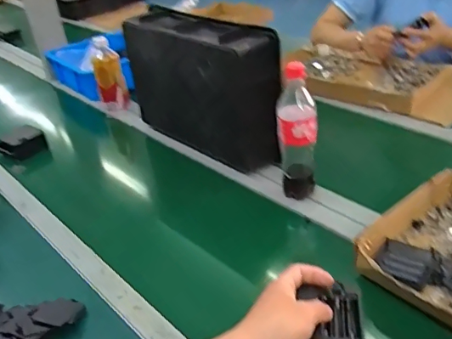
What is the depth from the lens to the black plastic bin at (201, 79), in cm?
103.7
